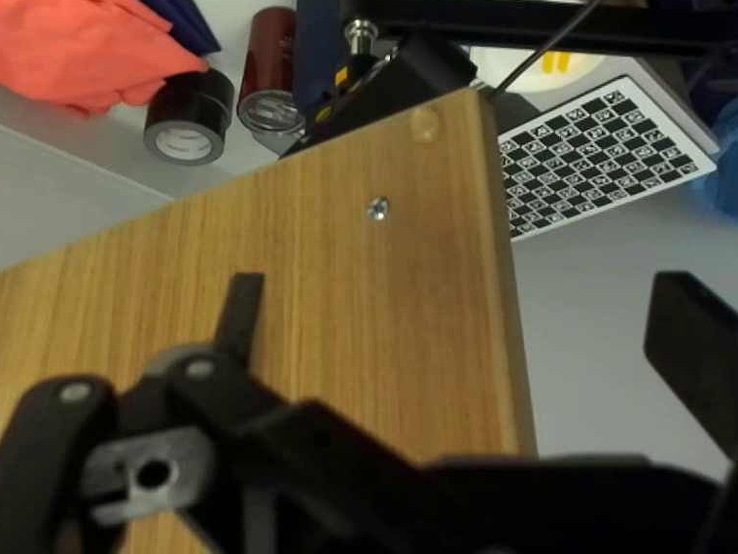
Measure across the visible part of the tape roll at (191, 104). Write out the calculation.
True size ≈ 14.1 cm
Edges: (180, 164), (197, 73)
Size in pixels = sqrt((197 - 180)^2 + (164 - 73)^2) = 93 px
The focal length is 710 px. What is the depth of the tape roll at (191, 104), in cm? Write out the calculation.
Distance = focal length * true size / size in pixels = 710 * 14.1 / 93 = 107.6 cm
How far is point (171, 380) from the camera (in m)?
0.112
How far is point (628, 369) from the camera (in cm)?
141.5
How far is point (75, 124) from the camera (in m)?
1.072
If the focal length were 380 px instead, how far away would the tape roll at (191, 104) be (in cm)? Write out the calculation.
Distance = focal length * true size / size in pixels = 380 * 14.1 / 93 = 57.6 cm
